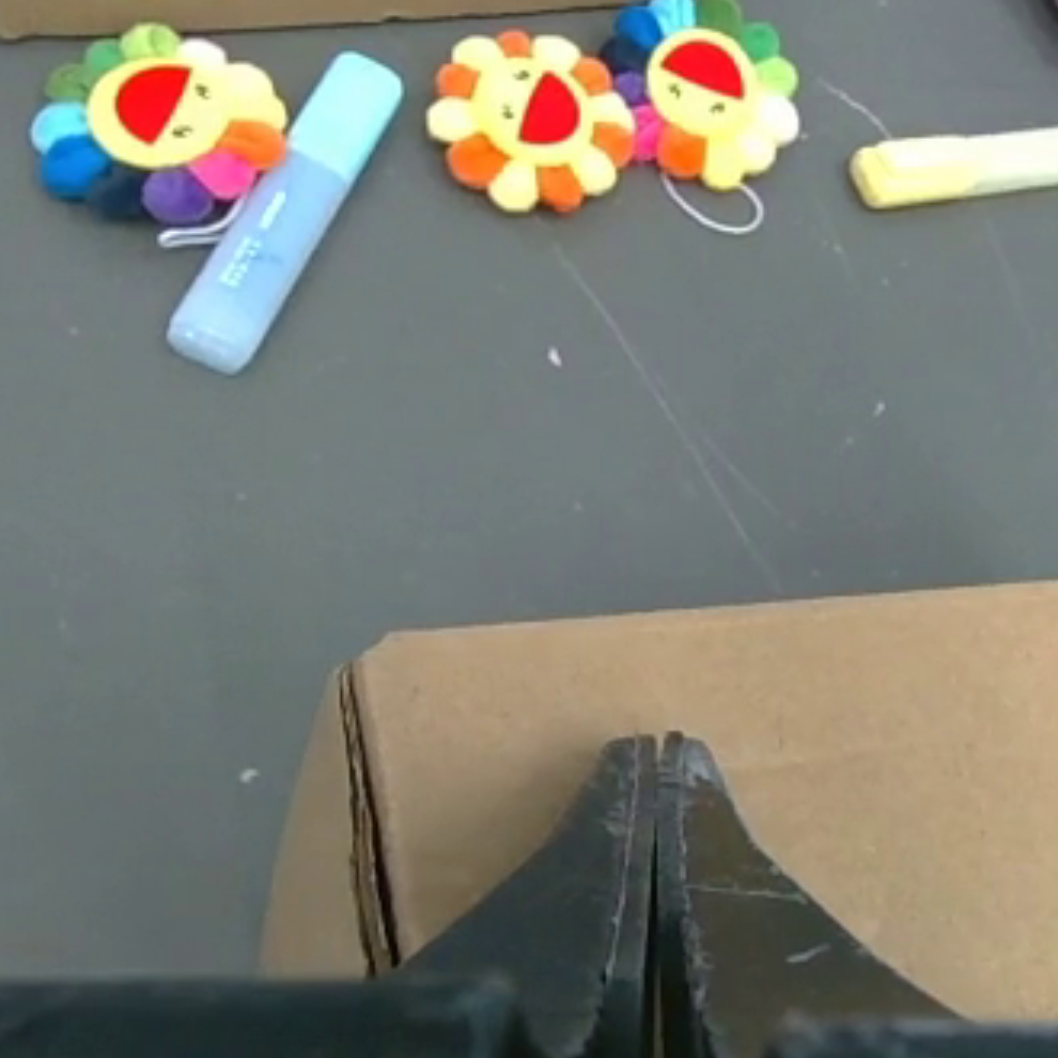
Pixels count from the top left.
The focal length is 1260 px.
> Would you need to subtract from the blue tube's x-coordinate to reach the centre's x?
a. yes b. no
b. no
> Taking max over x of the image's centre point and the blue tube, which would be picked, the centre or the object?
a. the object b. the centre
b. the centre
